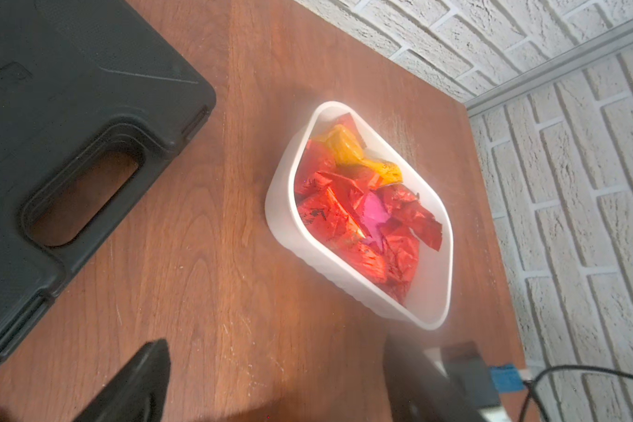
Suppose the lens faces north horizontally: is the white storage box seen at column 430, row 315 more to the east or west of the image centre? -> East.
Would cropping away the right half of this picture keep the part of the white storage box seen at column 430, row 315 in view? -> No.
